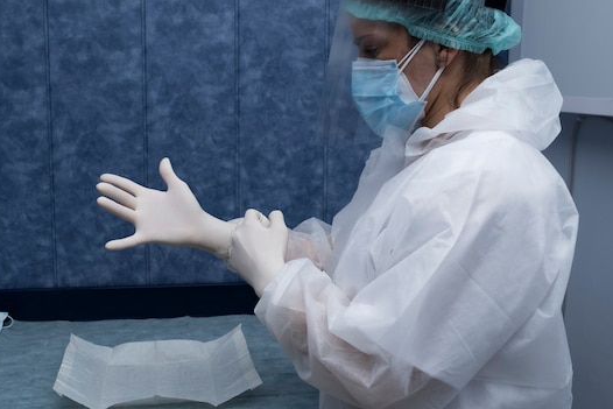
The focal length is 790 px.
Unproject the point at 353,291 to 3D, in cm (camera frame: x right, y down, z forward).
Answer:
(7, 13, 115)

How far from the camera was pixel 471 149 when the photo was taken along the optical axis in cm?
107

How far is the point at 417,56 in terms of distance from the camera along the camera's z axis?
3.97 feet

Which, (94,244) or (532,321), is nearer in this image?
(532,321)

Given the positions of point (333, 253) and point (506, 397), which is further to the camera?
point (333, 253)

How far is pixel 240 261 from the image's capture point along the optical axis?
122 centimetres

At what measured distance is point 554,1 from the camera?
1.69 meters

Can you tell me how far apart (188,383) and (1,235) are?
67 centimetres

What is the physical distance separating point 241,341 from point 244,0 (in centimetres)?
81

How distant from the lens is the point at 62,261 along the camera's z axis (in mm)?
1870

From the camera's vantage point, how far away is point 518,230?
3.31 ft

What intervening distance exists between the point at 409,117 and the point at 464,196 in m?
0.27

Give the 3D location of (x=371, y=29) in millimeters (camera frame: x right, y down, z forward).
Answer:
(101, -272, 1223)

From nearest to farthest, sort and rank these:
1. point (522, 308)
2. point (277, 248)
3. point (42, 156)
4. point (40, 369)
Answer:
1. point (522, 308)
2. point (277, 248)
3. point (40, 369)
4. point (42, 156)

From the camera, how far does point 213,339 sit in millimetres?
1739

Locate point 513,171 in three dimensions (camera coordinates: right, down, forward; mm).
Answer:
(272, -43, 1030)

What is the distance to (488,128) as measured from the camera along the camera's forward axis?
112 centimetres

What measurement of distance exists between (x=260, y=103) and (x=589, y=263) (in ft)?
2.73

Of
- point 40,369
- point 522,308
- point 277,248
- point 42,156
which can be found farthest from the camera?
point 42,156

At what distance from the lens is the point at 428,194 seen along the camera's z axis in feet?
3.41

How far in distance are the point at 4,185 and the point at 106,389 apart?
65 cm

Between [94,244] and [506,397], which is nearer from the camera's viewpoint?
[506,397]

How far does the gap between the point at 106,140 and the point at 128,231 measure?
221mm
